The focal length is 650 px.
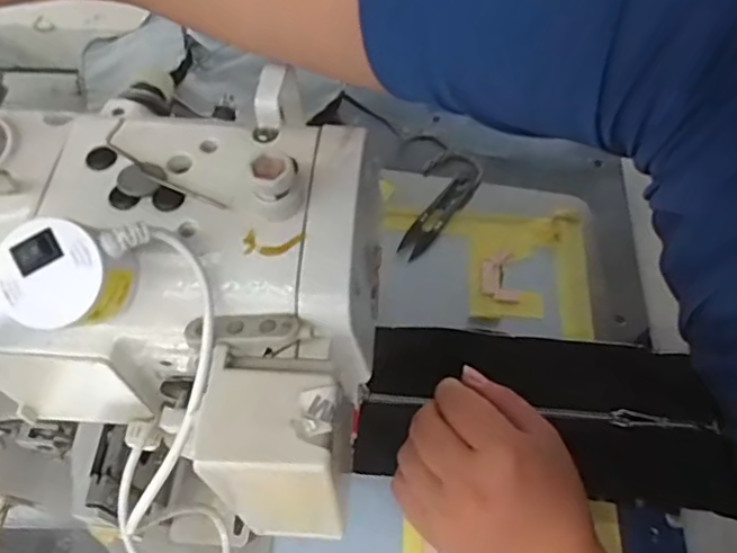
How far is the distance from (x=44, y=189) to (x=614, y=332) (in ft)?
1.363

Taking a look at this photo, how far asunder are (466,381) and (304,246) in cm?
19.7

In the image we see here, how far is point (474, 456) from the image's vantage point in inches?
13.68

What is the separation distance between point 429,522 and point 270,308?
19.2 centimetres

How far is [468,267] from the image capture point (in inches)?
20.95

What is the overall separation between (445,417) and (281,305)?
164 millimetres

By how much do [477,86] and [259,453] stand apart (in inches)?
5.79

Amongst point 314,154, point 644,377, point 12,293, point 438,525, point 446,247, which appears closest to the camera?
point 12,293

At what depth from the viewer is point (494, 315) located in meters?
0.507

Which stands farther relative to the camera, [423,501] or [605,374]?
[605,374]

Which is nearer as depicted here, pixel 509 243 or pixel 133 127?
pixel 133 127

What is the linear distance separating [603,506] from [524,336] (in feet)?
0.427

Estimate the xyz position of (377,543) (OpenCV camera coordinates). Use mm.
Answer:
(6, 177, 429)

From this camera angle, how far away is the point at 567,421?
1.521 feet

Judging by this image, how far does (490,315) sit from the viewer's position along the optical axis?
1.663 feet

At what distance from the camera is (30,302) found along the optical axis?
207mm

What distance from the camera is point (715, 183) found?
0.208m

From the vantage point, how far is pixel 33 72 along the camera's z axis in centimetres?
66.9

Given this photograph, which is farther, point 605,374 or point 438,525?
point 605,374

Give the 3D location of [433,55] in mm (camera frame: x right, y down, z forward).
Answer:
(23, -77, 225)

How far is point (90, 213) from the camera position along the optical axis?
9.59 inches

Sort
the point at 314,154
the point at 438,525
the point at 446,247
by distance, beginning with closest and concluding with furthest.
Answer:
1. the point at 314,154
2. the point at 438,525
3. the point at 446,247

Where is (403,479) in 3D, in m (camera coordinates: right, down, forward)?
(0.020, 0.119, 0.379)
